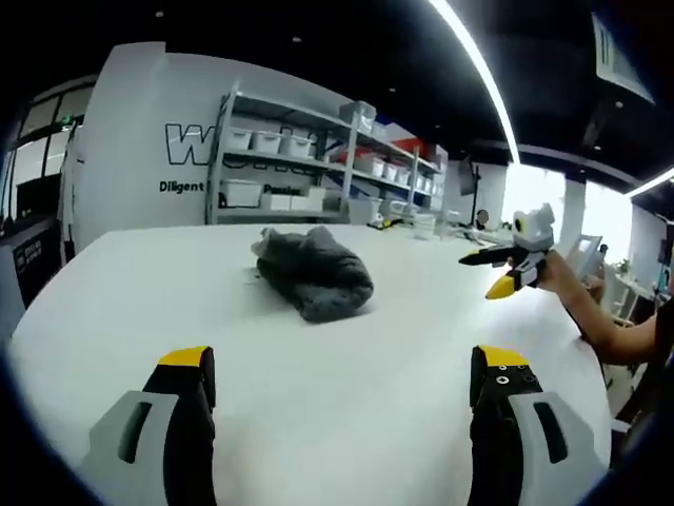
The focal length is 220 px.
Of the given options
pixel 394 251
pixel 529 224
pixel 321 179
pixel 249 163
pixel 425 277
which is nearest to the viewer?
pixel 529 224

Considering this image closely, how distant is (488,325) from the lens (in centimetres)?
28.9

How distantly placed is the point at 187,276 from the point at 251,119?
8.534 ft

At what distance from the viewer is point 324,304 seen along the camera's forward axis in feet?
0.881

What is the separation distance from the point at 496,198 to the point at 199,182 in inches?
259.87

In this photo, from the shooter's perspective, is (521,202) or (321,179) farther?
(521,202)

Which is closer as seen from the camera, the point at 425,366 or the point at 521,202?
the point at 425,366

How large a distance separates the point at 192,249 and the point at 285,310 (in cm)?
36.9

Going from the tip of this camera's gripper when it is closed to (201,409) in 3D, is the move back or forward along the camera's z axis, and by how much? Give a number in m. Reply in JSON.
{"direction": "back", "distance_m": 0.066}

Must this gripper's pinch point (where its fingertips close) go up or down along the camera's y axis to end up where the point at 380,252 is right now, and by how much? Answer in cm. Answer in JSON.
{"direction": "up", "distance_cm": 5.0}

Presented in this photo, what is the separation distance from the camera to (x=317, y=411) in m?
0.139

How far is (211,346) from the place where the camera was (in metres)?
0.185

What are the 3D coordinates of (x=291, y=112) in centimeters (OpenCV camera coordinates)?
(-55.2, -154.8, 208.1)

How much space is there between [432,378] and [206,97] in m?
2.927

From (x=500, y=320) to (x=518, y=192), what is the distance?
6.214m

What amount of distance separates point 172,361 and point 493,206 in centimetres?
670.4

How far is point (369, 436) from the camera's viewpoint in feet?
0.388

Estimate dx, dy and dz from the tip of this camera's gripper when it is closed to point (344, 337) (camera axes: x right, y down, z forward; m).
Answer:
(0.007, 0.048, 0.121)

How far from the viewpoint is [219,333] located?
0.210m

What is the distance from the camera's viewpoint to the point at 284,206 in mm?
2276

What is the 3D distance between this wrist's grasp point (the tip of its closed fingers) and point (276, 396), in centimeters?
8.5

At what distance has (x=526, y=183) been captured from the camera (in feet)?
13.530

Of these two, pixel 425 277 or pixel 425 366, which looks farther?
pixel 425 277

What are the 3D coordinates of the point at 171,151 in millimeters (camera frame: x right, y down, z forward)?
(-1813, -1076, 1682)

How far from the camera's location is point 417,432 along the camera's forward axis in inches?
4.73

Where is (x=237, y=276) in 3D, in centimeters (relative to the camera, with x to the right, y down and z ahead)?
(-18.7, 4.4, 37.1)

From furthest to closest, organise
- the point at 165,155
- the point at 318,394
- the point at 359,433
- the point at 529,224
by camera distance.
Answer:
the point at 165,155 > the point at 529,224 > the point at 318,394 > the point at 359,433
